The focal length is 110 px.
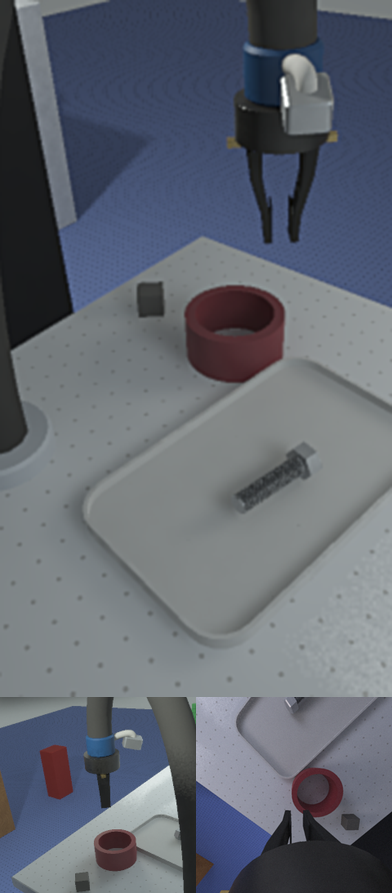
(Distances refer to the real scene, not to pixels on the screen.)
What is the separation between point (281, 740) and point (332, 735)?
0.104 m

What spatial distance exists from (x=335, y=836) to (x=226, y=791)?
30.0cm

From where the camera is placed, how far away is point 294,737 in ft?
0.726

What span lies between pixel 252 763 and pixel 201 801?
3.636 feet

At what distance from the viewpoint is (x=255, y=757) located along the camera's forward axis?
232mm

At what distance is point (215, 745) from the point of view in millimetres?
223

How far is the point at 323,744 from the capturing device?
0.226 m

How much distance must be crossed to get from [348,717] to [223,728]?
0.831 ft

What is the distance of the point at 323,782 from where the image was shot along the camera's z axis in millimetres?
250

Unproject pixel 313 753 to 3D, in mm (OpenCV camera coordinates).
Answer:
(40, -88, 230)

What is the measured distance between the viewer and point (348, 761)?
24.0cm

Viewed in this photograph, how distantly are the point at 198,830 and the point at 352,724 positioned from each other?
1502mm

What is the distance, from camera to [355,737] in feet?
0.747

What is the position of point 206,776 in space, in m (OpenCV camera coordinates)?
(-0.207, -0.043, 0.241)

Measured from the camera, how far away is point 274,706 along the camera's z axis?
8.10 inches

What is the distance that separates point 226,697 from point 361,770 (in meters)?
0.315

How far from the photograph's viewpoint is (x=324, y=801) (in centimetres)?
25.0

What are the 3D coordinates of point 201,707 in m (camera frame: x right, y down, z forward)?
(-0.187, -0.177, 0.204)
